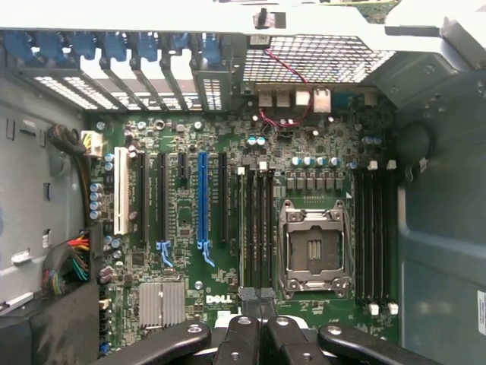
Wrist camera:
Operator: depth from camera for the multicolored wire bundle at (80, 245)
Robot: around 27.2cm
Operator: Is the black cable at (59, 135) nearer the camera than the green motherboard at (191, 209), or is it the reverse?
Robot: the black cable
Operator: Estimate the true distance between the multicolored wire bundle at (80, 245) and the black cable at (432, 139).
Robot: around 33.5cm
